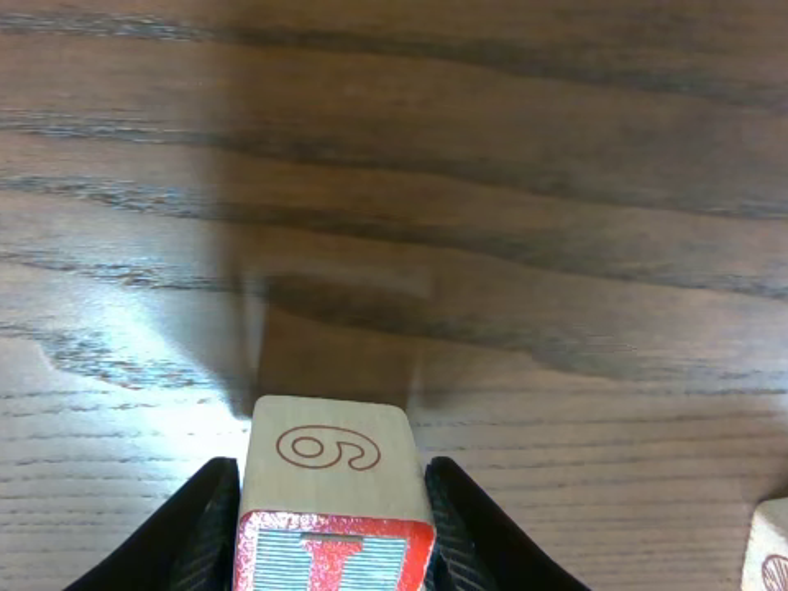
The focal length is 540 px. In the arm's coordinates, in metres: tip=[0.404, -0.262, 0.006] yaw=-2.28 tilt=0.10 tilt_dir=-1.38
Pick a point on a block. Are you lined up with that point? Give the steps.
Block: pixel (334, 514)
Where the gripper would land: (321, 484)
Gap right in the picture ≈ 0.001 m
Gap up in the picture ≈ 0.008 m, ignoring height (the point only appears below the landing spot because of the viewpoint)
Picture right, in the arm's axes = (cos(yaw), sin(yaw)) = (cos(-2.28), sin(-2.28)) = (-0.651, -0.759)
Picture up, in the arm's axes = (-sin(yaw), cos(yaw)) = (0.759, -0.651)
Move = gap right · picture right + gap up · picture up = 0.001 · (-0.651, -0.759) + 0.008 · (0.759, -0.651) = (0.005, -0.006) m
Goal = tip + move = (0.404, -0.262) + (0.005, -0.006) = (0.409, -0.268) m
Distance to move = √(0.005² + (-0.006)²) = 0.008 m
Lined up (within 0.02 m)? 0.008 < 0.02, so yes
